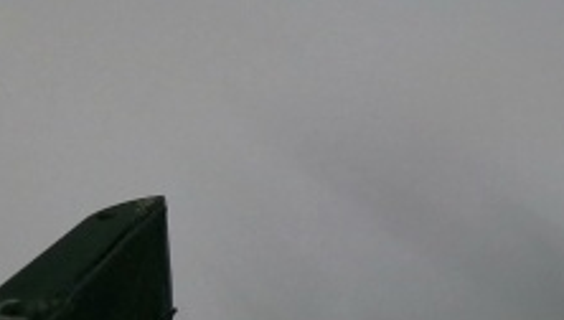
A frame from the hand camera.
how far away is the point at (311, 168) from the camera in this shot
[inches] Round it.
around 7 in

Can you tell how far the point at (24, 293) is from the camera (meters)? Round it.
around 0.07 m

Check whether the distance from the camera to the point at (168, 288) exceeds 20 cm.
no

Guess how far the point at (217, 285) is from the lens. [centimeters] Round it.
around 16 cm

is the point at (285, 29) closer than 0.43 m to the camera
yes

